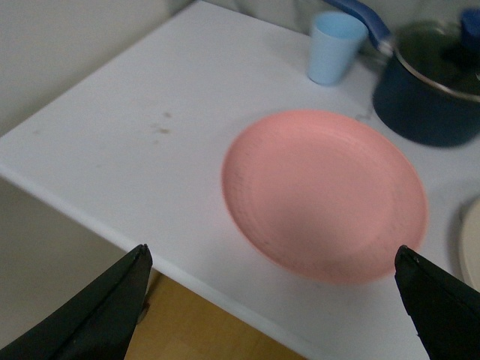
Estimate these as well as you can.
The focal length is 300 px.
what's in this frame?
Two dark gripper fingers reach in over a pale tabletop with kitchen things on it, including a pink plate, a light blue cup and a dark blue pot.
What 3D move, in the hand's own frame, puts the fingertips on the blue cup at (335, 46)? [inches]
5.1 inches right, 1.1 inches up and 15.3 inches forward
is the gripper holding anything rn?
No, it's empty.
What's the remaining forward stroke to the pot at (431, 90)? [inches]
approximately 11.5 inches
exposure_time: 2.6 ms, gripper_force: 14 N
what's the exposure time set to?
The exposure time is 2.6 ms.
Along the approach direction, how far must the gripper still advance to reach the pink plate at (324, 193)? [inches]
approximately 9.2 inches
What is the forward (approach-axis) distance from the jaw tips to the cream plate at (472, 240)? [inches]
approximately 7.0 inches
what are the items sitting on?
They're on a smooth white or pale grey tabletop.
